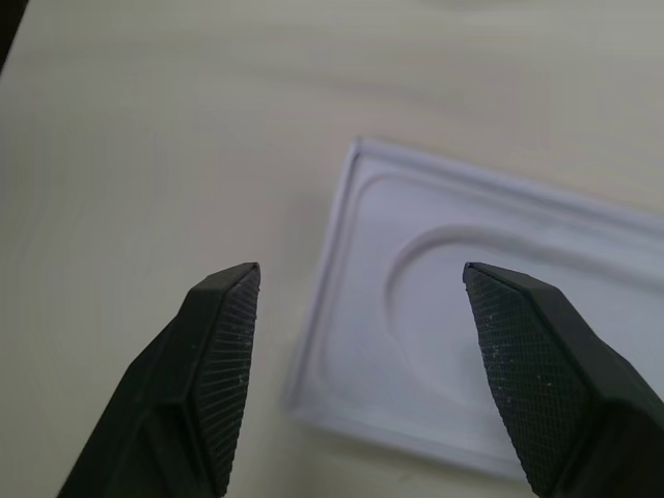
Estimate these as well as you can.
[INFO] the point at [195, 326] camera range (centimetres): 6.8
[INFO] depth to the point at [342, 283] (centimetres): 14.0
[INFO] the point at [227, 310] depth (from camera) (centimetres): 7.6
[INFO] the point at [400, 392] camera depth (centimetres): 12.3
